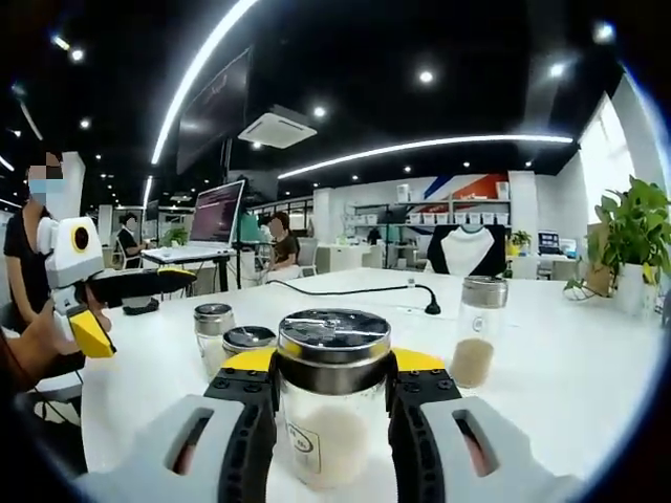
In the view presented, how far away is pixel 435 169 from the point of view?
15.571 ft

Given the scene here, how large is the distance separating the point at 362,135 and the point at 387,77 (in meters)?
1.673

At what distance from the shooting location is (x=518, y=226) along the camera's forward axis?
3.347 metres

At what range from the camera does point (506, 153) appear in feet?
11.118

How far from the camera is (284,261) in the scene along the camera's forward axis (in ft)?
7.746

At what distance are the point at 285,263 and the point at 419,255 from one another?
272.6 cm

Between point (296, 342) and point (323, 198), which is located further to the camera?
point (323, 198)

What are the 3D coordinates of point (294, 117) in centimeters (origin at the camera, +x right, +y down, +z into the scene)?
(-55.2, -188.6, 267.8)

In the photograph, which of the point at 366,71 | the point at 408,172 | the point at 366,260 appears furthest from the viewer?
the point at 408,172

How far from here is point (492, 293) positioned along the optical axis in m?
0.175

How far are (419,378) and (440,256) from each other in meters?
1.174

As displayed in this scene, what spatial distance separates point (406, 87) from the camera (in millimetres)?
2243

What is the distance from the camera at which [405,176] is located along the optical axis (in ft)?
16.988

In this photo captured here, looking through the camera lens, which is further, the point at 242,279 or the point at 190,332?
the point at 242,279

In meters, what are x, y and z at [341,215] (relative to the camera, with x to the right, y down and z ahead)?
(0.217, -0.999, 6.022)

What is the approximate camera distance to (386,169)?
5.339m

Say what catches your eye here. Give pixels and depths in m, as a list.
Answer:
- seasoning bottle (333, 403): 0.082 m

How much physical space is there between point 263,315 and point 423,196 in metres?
5.354
